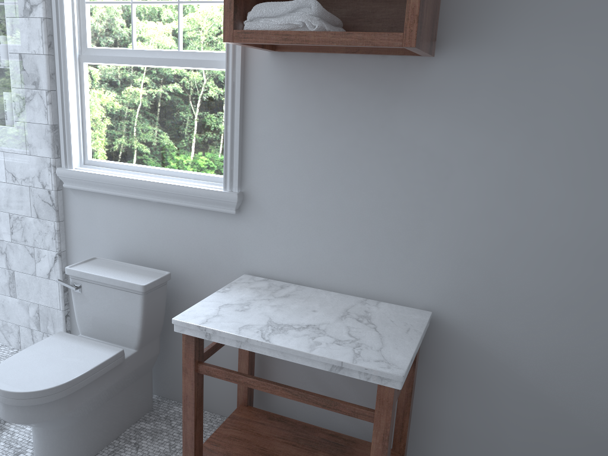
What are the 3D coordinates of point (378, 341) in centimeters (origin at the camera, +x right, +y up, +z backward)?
(25, -38, -178)

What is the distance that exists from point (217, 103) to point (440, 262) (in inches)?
502

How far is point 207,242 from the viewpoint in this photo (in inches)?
94.4

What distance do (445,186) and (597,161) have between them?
0.50 metres

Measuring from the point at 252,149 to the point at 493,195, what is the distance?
0.97m

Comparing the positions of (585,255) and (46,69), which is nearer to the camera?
(585,255)

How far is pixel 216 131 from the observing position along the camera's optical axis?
14.0 metres

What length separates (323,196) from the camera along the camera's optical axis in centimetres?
213

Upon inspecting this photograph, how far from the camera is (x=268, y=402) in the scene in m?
2.46

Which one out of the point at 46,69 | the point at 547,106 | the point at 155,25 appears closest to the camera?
the point at 547,106

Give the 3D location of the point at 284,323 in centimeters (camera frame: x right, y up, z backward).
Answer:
(-7, -34, -187)

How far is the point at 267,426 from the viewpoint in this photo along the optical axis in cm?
226

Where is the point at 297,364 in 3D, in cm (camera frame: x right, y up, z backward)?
(-3, -61, -236)

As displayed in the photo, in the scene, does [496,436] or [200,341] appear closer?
[200,341]

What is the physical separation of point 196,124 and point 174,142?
29.1 inches

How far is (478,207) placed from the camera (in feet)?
6.27

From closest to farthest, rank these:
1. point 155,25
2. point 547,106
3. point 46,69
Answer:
point 547,106 < point 46,69 < point 155,25

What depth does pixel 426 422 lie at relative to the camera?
2177 mm

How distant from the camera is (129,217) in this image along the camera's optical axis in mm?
2537

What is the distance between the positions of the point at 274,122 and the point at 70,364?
49.9 inches

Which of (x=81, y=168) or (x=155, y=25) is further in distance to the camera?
(x=155, y=25)

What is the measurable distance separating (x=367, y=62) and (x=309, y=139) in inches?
14.6

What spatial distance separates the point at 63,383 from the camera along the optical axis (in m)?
1.97
